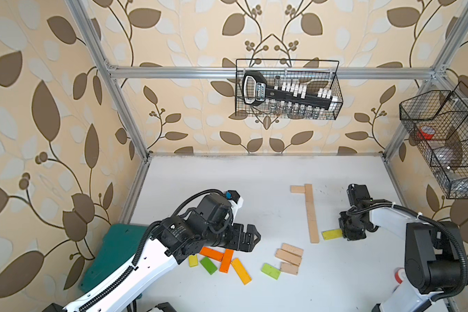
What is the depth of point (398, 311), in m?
0.593
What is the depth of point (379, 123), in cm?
111.8
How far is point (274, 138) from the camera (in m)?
1.194
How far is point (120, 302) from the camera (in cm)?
42.1
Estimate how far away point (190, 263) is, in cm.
88.6
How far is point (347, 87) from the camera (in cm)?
99.3
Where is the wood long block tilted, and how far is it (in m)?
(309, 198), 1.063 m
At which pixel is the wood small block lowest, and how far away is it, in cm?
(286, 267), 87.8 cm
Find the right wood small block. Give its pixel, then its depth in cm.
(295, 189), 109.2 cm
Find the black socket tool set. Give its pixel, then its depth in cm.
(295, 100), 85.9 cm
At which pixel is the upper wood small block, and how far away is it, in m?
(294, 249), 0.914 m
